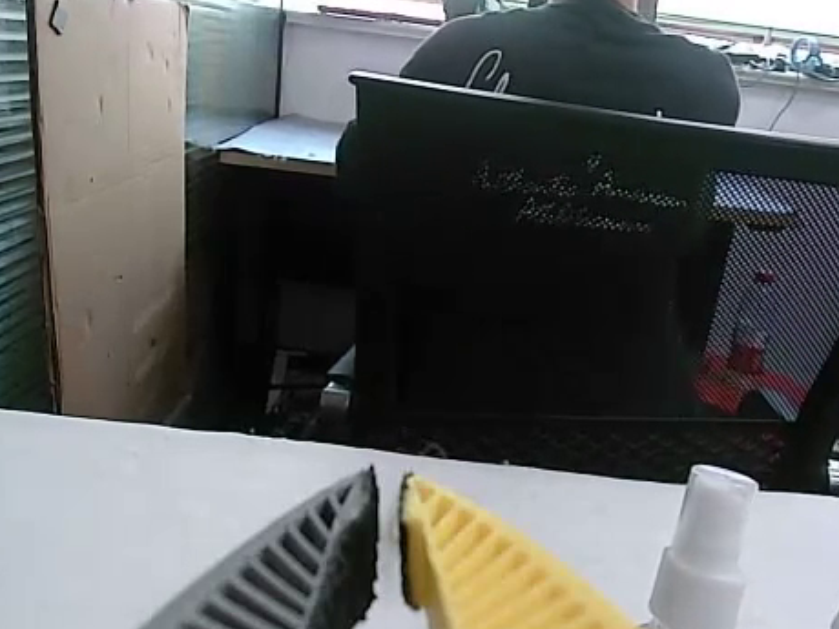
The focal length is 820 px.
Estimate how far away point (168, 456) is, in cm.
48.4
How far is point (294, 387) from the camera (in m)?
2.002
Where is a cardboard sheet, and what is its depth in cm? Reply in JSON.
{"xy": [108, 50], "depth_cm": 109.5}
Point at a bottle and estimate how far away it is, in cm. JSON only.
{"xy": [695, 597], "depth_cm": 21.9}
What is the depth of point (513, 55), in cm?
90.4
